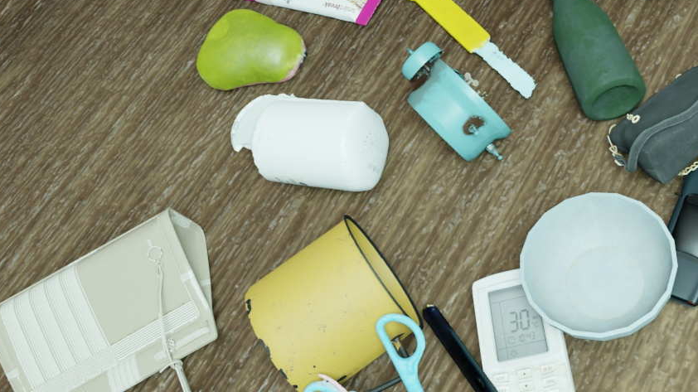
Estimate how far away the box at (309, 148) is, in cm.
67.3
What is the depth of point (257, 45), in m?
0.74
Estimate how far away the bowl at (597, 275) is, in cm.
52.9
